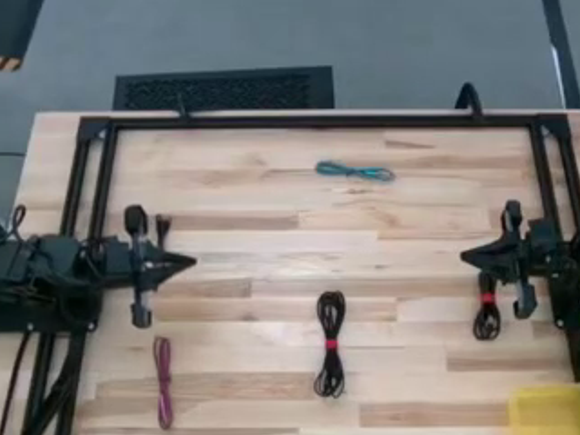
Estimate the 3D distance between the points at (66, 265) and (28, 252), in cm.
5.7
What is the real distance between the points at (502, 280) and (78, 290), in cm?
63.7
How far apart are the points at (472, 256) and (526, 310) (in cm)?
11.1
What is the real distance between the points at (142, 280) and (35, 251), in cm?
15.3
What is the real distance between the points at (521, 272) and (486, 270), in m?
0.052
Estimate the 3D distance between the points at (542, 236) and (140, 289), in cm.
58.7
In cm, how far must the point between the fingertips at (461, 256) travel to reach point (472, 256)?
1.7
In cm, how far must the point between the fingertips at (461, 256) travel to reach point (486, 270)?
4.4
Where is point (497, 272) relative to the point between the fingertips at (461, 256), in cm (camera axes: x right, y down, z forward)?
5.4, 2.4, -0.6
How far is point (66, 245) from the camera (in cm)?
78.7
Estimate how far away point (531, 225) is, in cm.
82.1
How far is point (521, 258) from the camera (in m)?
0.859
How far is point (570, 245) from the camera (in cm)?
85.6
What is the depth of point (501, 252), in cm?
89.2
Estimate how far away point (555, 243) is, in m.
0.857
